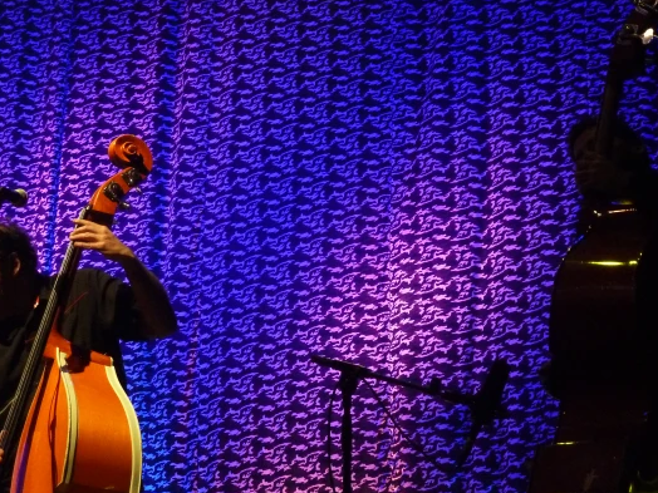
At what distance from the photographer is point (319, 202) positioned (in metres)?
4.09

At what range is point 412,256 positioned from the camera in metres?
3.87

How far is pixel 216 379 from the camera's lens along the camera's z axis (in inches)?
158

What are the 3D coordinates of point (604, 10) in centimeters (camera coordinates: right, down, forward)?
(106, -91, 378)

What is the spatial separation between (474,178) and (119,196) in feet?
4.72

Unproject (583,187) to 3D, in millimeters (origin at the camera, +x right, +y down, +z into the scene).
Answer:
(629, -146, 2426)

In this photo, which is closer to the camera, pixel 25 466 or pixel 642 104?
pixel 25 466

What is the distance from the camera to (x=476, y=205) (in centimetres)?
381

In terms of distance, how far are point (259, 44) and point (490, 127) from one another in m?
1.13

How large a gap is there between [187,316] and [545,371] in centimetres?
202

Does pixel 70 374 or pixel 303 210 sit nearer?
pixel 70 374

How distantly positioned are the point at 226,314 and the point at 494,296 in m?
1.11

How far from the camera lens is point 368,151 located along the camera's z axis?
4053 millimetres

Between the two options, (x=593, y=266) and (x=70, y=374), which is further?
(x=70, y=374)

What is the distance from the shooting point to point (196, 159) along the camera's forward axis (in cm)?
427

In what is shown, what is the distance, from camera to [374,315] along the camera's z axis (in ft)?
12.8

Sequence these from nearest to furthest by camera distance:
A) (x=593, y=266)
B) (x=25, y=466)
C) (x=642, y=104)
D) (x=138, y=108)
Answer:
(x=593, y=266), (x=25, y=466), (x=642, y=104), (x=138, y=108)

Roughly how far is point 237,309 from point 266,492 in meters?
0.74

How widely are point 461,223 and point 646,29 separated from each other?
4.78 ft

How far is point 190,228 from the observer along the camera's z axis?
13.8ft

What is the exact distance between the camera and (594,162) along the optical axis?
7.93ft

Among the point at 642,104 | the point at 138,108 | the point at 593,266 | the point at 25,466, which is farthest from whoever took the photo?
the point at 138,108

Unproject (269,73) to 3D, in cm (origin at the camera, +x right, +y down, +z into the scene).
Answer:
(-26, -75, 429)
